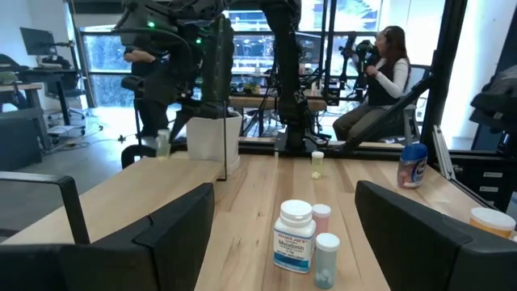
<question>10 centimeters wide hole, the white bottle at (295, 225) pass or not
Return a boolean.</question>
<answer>True</answer>
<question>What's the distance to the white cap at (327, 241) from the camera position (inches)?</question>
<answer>11.7 inches</answer>
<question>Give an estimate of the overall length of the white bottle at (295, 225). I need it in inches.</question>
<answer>3.5 inches</answer>
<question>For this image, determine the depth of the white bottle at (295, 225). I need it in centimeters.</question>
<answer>31.2 centimeters</answer>
